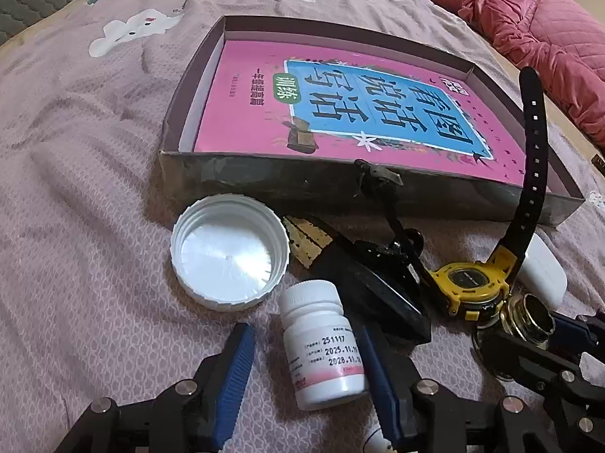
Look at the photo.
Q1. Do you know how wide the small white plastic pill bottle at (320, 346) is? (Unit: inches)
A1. about 1.0 in

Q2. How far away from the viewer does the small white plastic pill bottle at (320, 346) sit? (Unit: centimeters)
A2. about 9.7 cm

